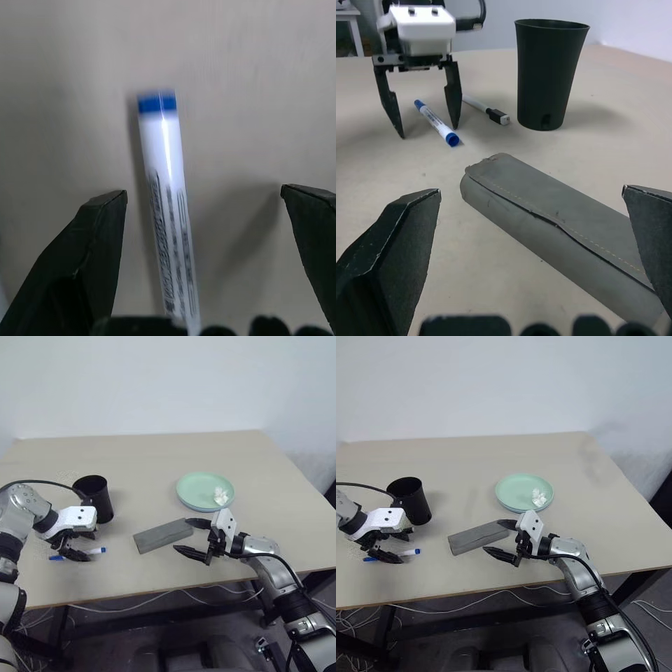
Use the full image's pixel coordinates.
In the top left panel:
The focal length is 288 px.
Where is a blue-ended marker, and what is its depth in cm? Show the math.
Pixel: (168, 215)
Endpoints: (150, 216), (188, 212)
Span in the image = sqrt((188 - 150)^2 + (216 - 212)^2) = 38 px
Physical span ≈ 1.4 cm
Distance from the camera = focal length * physical span / span in the image = 288 * 1.4 / 38 = 10.6 cm
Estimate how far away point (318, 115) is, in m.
0.105
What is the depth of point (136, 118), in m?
0.104
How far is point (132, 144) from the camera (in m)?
0.105
